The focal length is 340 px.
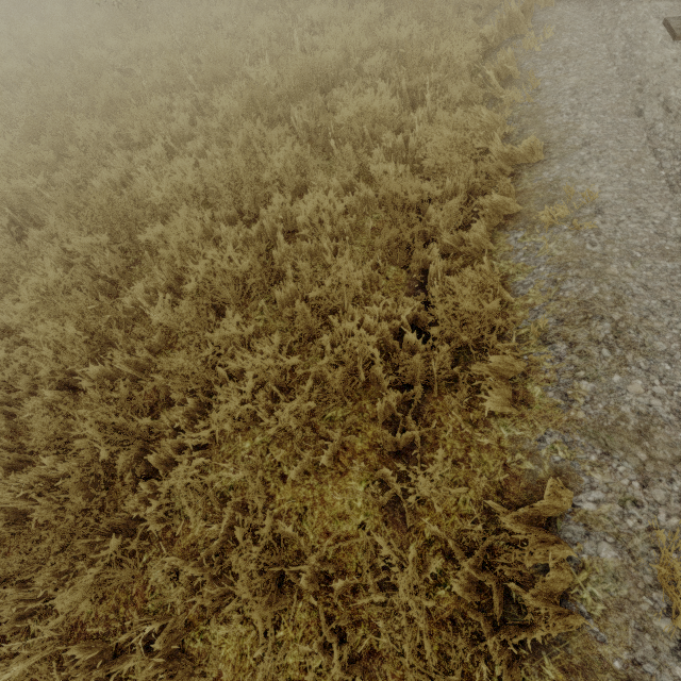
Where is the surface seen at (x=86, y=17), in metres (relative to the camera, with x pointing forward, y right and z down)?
(8.55, -6.38, -8.11)

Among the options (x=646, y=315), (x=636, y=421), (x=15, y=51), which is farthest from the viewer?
(x=15, y=51)

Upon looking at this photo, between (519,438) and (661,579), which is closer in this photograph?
(661,579)

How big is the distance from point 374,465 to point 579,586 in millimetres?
1395

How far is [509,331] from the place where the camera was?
286 cm

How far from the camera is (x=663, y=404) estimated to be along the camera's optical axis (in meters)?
2.16

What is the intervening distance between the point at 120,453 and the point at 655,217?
16.0 feet

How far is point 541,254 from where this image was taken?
120 inches

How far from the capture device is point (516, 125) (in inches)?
159

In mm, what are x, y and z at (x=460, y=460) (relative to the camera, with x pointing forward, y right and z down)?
(2613, 919, 919)

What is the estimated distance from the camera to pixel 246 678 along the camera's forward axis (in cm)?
218

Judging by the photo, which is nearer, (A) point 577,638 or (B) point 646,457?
(A) point 577,638

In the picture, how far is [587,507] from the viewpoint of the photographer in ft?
6.70

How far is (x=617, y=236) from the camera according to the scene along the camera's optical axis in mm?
2842

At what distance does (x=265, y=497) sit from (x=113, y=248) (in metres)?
3.50

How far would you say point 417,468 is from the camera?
2.39m

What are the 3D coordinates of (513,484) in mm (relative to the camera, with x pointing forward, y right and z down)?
(2377, 1207, 1006)

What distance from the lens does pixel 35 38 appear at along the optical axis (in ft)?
23.7

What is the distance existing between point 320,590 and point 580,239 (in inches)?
135

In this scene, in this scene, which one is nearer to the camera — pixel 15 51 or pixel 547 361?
pixel 547 361

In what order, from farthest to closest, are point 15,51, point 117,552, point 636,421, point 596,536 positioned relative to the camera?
point 15,51
point 117,552
point 636,421
point 596,536

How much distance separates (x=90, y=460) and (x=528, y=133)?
547 cm

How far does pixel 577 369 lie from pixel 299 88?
5.26 meters
